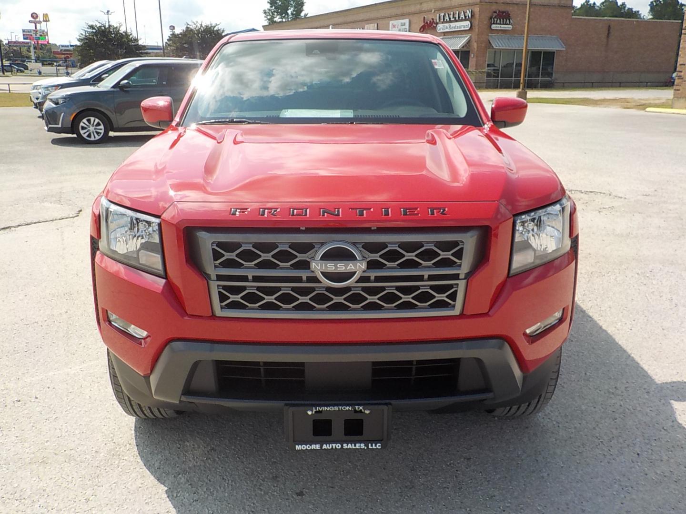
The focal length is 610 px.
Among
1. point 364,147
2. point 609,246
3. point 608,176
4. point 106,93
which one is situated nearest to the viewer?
point 364,147

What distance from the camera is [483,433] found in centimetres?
273

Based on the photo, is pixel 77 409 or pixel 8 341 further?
pixel 8 341

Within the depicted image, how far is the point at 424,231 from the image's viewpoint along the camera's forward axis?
1.98 meters

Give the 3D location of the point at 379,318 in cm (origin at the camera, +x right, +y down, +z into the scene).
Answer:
(12, 20, 203)

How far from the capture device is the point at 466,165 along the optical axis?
2.30 m

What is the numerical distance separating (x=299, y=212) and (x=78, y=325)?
100 inches

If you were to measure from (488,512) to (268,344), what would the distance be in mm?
1028

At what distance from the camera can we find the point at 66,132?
481 inches

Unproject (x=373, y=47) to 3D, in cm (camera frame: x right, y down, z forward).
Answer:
(18, -124, 362)

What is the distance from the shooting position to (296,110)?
10.5ft

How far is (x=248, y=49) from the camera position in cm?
365

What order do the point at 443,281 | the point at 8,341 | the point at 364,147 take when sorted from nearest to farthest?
the point at 443,281, the point at 364,147, the point at 8,341

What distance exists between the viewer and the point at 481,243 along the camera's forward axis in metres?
2.03

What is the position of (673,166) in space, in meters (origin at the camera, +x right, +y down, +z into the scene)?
(5.18, -1.41, 9.54)

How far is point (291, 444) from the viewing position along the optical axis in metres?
2.14

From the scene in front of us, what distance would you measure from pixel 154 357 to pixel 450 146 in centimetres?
145

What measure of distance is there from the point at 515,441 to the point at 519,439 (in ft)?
0.10

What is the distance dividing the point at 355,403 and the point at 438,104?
190 cm

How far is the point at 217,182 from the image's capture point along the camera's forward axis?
215cm

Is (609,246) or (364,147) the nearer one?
(364,147)

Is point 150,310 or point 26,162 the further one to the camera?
point 26,162

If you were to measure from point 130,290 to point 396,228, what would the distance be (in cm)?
94
